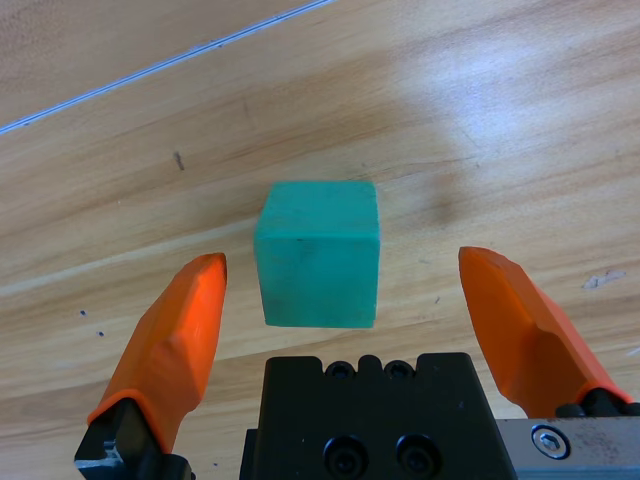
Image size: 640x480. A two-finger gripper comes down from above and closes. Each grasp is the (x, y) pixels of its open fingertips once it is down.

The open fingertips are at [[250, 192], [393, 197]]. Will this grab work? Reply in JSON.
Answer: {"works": true}

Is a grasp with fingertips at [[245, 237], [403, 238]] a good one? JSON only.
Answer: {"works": true}

